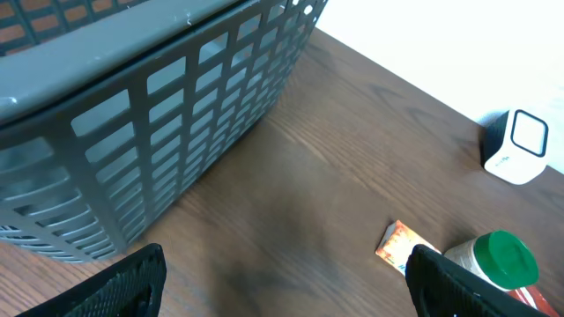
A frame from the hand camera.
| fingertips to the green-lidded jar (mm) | 346 |
